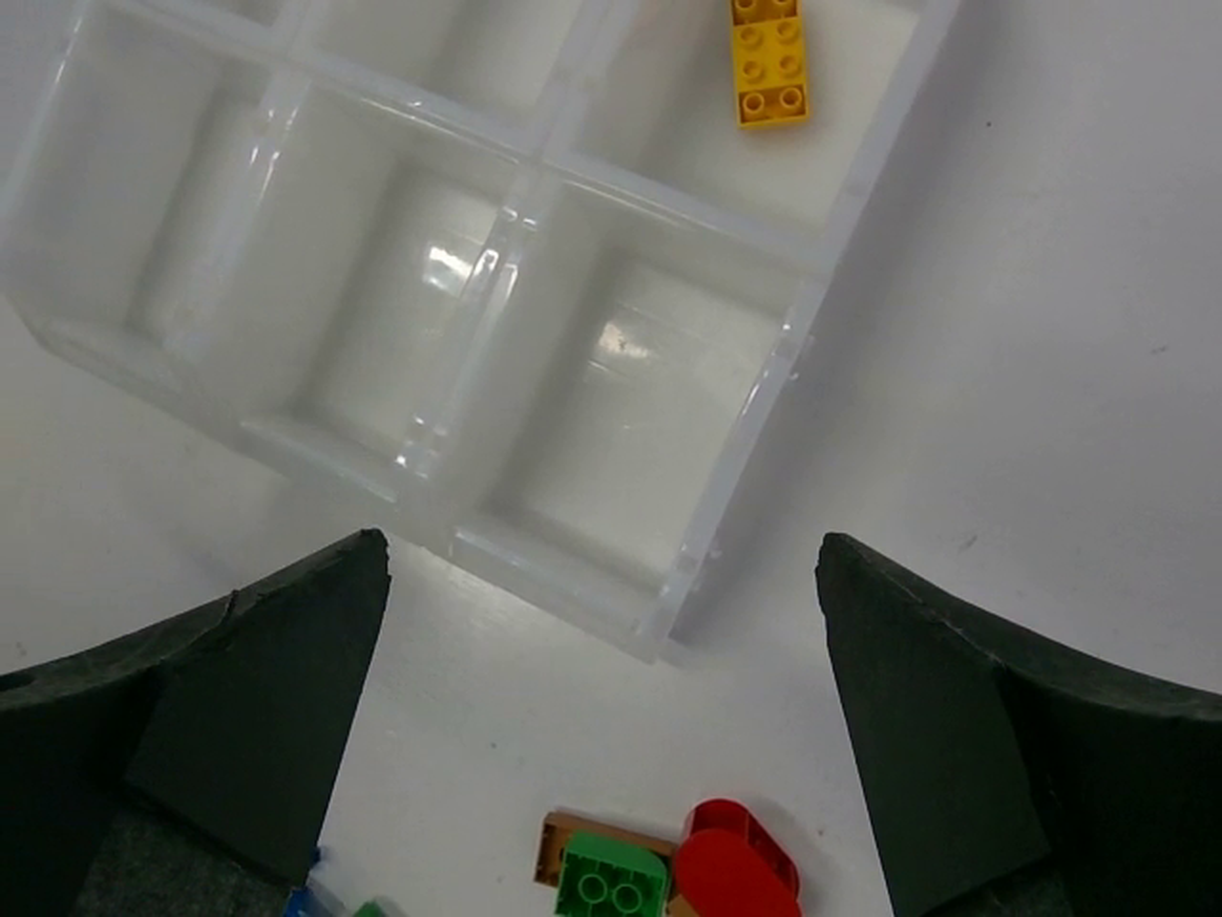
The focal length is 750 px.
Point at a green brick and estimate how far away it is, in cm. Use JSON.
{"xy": [613, 877], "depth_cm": 33.9}
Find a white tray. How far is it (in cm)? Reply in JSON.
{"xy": [417, 342], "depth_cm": 38.7}
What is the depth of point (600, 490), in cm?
36.9
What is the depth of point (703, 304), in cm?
35.9
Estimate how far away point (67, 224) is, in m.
0.366
